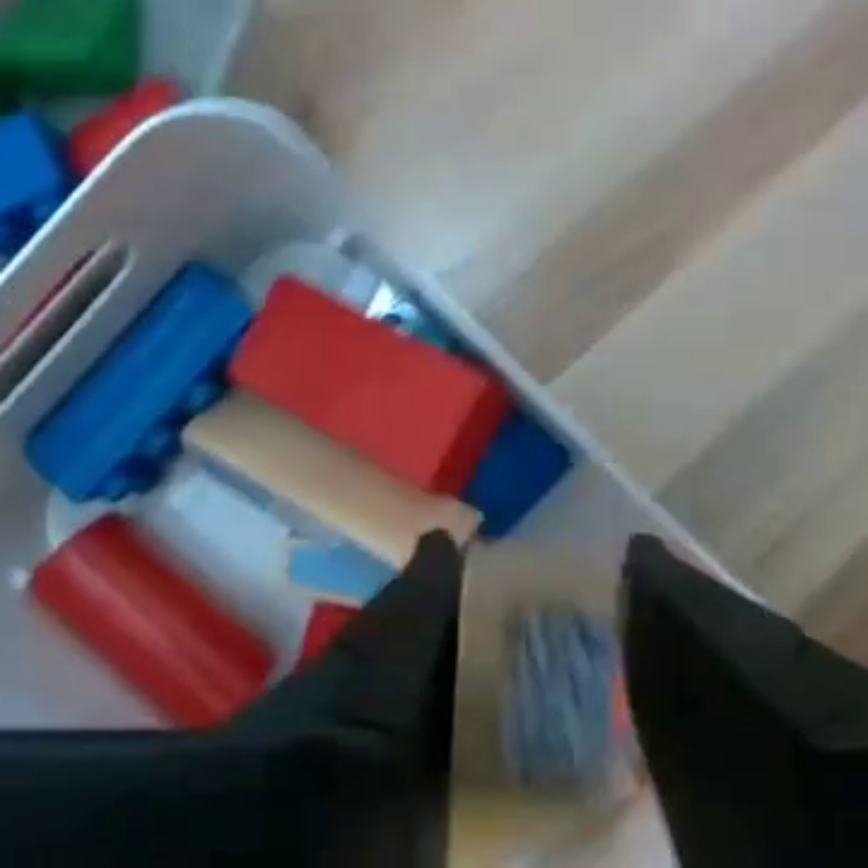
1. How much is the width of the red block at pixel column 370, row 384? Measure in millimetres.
28
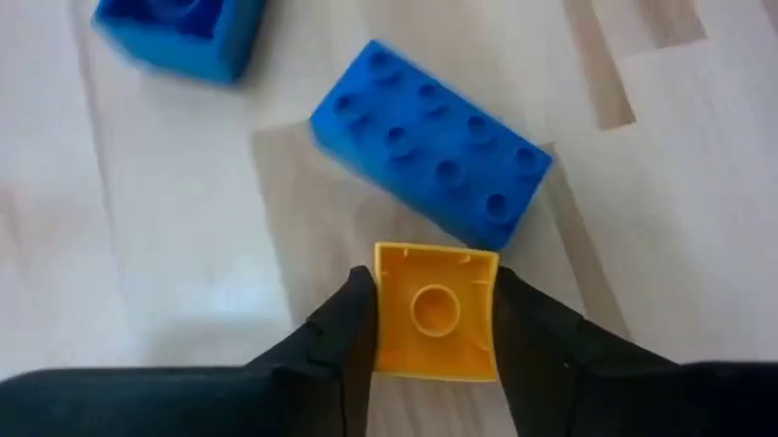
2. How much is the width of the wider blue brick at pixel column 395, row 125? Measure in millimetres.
32
